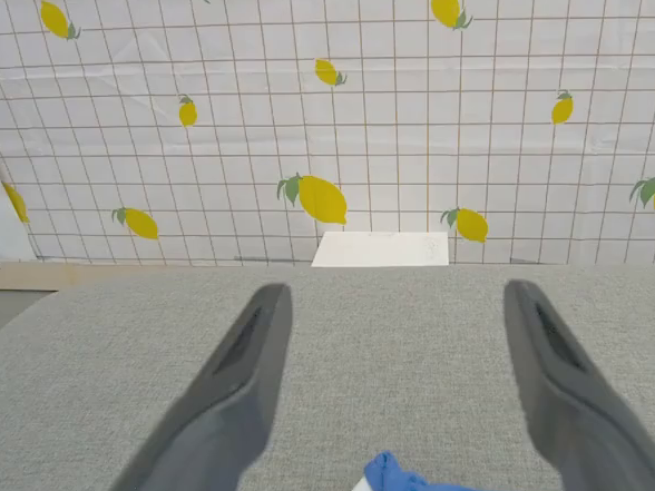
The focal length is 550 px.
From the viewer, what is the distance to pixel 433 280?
0.414 metres

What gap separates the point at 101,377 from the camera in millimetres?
343

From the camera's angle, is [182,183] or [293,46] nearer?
[293,46]

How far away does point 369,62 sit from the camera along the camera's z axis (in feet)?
2.705

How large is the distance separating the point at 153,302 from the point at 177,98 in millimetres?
566

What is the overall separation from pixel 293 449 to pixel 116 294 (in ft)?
0.785

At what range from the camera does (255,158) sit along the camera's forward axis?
93.4cm

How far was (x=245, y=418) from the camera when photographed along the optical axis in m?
0.082

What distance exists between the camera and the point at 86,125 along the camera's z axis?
95.7 centimetres

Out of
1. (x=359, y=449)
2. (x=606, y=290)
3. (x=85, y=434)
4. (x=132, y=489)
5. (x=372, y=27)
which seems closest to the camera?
(x=132, y=489)

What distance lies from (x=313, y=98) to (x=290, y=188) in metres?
0.163

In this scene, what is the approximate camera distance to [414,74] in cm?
82.1

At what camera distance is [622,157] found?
82.3cm

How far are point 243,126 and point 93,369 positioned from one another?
0.620 meters

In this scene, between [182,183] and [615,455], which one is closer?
[615,455]

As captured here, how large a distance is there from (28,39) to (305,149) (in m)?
0.467

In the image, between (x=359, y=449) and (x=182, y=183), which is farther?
(x=182, y=183)

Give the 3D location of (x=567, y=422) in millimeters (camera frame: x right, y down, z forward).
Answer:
(36, 27, 79)

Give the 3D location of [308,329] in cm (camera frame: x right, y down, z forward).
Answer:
(-1.2, 5.5, 35.9)

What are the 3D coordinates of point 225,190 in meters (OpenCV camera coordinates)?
(-0.177, -0.097, 0.974)

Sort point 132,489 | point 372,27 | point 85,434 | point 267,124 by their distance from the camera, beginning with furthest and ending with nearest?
point 267,124 > point 372,27 > point 85,434 > point 132,489

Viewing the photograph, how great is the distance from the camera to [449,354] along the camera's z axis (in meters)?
0.317

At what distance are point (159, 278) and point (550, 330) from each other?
1.359 ft
